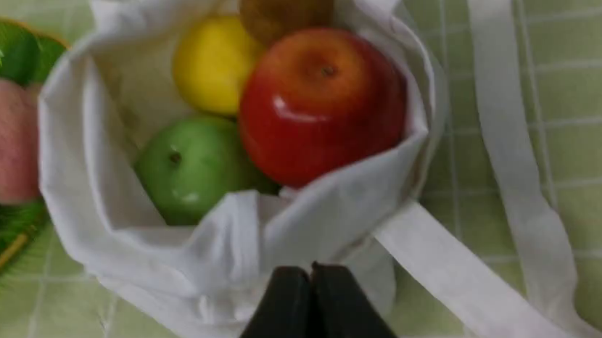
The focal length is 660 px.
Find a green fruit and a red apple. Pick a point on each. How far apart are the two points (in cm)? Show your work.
Green fruit: at (192, 167), depth ≈ 31.9 cm
Red apple: at (324, 93), depth ≈ 27.9 cm
Gap in the image plane ≈ 7.0 cm
Depth gap = 31.9 − 27.9 = 4.0 cm
Total distance = √(gap in the image plane² + depth gap²) = √(7.0² + 4.0²) = 8.1 cm
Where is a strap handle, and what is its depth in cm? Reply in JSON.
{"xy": [537, 332], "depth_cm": 27.0}
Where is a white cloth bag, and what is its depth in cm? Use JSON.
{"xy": [189, 272], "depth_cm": 26.3}
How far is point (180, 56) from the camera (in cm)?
36.6
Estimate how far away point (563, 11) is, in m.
0.405
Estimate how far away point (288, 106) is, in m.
0.282
